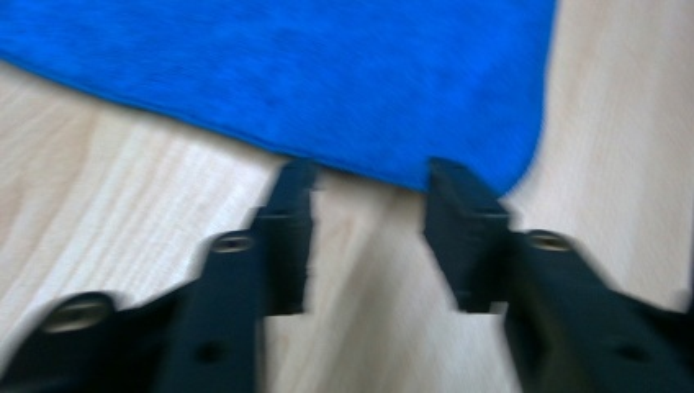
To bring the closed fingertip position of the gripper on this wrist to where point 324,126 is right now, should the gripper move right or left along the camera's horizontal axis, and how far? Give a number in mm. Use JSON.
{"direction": "left", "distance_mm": 20}

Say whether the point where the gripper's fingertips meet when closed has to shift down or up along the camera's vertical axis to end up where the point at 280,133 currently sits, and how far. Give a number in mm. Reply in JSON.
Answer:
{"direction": "up", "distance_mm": 30}

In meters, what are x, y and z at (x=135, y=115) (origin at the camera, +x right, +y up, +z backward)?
(-0.098, 0.038, -0.163)

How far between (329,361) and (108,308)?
79 mm

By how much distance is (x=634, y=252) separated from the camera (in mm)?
137

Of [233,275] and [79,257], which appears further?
[79,257]

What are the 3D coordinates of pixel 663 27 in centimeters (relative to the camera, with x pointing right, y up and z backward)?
(17.0, 9.1, -19.0)

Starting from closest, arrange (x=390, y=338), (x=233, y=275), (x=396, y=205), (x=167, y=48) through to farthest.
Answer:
1. (x=233, y=275)
2. (x=390, y=338)
3. (x=396, y=205)
4. (x=167, y=48)

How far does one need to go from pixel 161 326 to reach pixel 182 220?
8.3 centimetres

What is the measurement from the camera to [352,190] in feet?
0.48

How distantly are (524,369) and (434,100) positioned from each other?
12.5cm

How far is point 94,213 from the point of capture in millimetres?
142

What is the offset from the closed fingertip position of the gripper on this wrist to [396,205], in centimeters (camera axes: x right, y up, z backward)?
(1.0, -0.2, -3.3)

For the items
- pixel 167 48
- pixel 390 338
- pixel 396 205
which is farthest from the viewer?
pixel 167 48

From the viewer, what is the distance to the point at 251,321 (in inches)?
2.17

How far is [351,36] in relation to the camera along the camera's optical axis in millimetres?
185

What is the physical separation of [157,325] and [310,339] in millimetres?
67

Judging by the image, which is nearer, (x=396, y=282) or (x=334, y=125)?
(x=396, y=282)

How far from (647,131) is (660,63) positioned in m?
0.05

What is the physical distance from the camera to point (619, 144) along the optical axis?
0.16 meters

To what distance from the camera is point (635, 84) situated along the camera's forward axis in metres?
0.17

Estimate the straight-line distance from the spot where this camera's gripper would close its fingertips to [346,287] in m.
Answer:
0.04

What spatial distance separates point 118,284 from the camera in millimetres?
131

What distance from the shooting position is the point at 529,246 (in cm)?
7.4

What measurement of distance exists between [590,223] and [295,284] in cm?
12.5

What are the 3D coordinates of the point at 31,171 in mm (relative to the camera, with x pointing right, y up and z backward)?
(-134, 11, -150)
